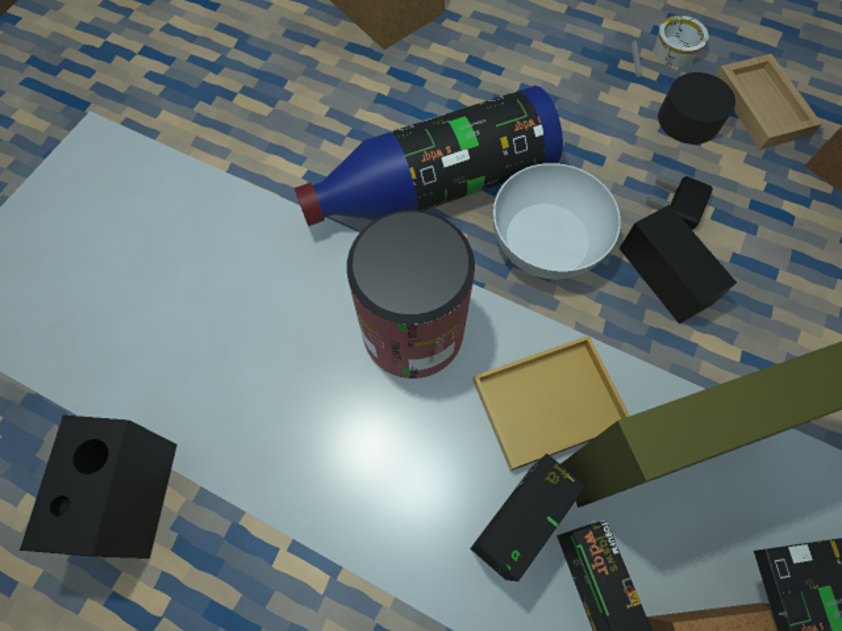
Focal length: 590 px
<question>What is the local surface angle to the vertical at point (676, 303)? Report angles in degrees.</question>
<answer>0</answer>
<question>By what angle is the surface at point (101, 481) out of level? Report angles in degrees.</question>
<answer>0</answer>
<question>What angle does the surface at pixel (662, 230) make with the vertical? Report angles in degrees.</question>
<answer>90</answer>
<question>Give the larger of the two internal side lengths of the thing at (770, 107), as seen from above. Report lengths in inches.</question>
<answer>2.7</answer>
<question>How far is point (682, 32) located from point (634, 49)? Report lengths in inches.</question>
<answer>1.9</answer>
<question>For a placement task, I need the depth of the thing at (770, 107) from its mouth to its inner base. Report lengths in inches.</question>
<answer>0.3</answer>
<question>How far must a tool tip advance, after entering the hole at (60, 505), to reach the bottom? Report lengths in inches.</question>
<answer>0.4</answer>
